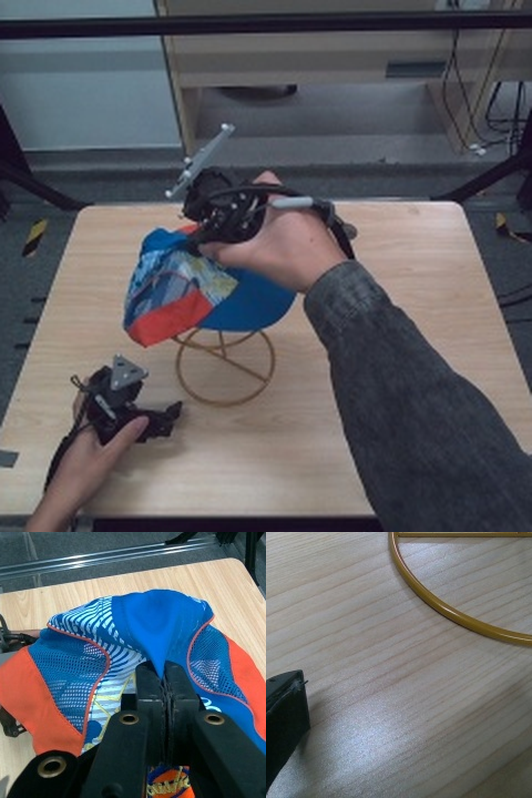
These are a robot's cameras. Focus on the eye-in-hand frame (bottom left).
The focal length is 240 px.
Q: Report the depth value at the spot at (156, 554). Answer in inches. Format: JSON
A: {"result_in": 53.3}
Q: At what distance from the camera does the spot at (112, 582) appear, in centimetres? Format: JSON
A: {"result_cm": 48.0}
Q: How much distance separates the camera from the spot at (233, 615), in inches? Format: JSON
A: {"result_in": 18.9}
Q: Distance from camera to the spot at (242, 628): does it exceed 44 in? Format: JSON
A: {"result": false}
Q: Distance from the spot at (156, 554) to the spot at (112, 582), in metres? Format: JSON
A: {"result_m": 1.003}
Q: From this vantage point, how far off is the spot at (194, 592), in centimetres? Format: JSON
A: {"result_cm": 49.3}
